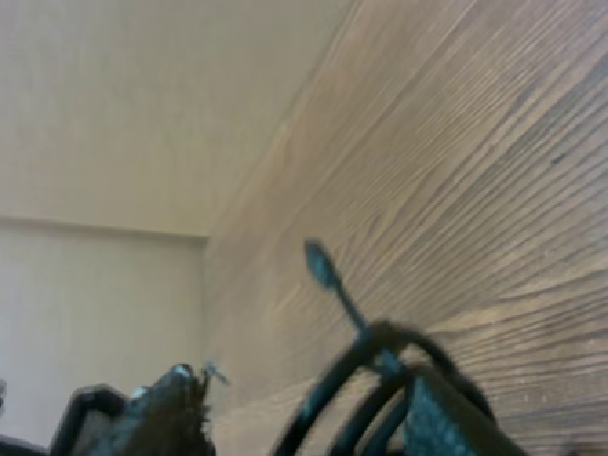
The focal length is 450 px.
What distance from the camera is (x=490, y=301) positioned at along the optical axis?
12.21 inches

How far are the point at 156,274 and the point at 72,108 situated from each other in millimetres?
465

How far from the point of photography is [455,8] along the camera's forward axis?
1.181 feet

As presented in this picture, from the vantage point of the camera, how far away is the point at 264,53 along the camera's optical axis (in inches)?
22.36

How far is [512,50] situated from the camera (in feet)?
1.01

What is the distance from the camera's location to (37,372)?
823 mm

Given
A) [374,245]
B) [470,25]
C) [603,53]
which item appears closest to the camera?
[603,53]

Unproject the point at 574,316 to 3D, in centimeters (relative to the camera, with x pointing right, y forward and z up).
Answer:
(15.7, 25.6, -5.1)

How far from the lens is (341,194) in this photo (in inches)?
19.88

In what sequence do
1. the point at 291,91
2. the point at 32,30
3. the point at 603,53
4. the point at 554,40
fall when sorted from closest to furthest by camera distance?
1. the point at 603,53
2. the point at 554,40
3. the point at 32,30
4. the point at 291,91

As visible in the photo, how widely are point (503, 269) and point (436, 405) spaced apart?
25.1 cm

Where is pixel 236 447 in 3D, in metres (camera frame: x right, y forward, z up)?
(-0.115, 0.768, -0.375)

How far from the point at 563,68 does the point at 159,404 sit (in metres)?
0.30

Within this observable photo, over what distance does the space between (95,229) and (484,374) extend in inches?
34.56

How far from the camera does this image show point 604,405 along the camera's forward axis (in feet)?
0.78

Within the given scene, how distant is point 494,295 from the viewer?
0.31 meters

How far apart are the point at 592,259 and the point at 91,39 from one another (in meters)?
0.55

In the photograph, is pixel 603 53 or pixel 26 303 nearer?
pixel 603 53

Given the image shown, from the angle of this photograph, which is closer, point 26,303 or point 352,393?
point 352,393

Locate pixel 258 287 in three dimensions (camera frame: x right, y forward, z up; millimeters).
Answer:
(-73, 724, -95)

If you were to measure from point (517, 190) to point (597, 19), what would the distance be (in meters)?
0.11

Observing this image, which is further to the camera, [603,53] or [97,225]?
[97,225]

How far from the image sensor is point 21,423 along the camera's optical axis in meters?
0.78
